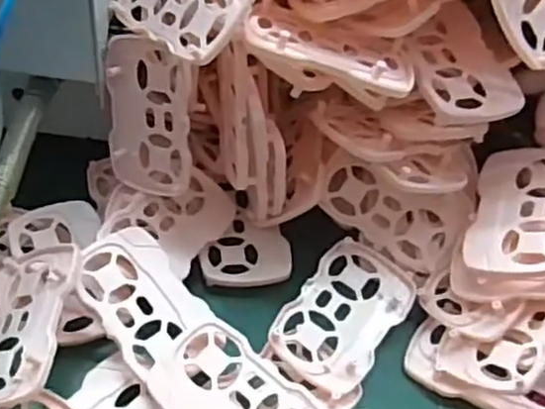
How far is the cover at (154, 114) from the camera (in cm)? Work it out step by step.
Edges: (148, 40), (148, 194)
True size ≈ 8.6 cm
Size in the image = 194 - 40 = 154 px
Focal length ≈ 690 px
Distance = focal length · true size / size in the image = 690 · 8.6 / 154 = 38.5 cm
